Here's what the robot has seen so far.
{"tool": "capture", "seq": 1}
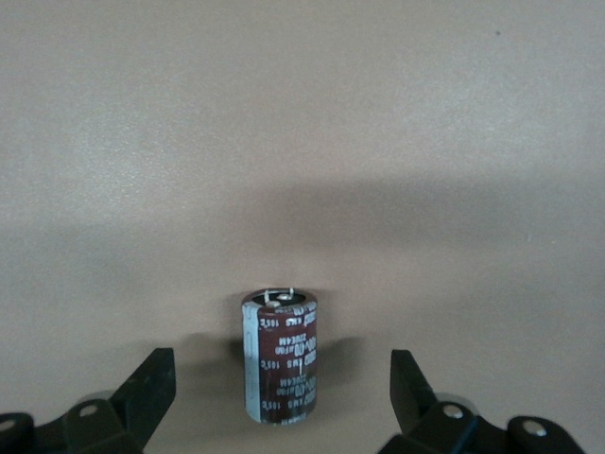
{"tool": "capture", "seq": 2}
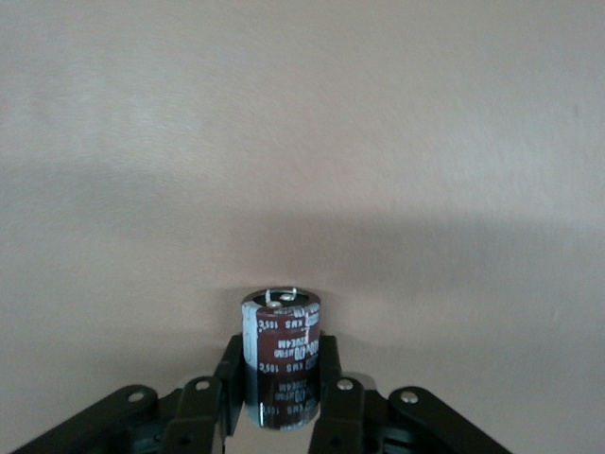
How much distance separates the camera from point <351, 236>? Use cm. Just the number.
15.7
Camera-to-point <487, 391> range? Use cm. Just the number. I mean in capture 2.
16.9
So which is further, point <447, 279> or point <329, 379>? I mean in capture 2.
point <447, 279>
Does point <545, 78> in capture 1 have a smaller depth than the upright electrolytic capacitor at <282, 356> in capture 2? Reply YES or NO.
NO
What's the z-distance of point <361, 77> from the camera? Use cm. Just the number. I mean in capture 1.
15.3
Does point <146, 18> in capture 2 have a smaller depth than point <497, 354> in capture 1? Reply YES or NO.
YES
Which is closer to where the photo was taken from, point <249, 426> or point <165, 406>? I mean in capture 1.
point <165, 406>
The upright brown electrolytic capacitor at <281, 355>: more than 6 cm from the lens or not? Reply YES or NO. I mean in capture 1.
YES
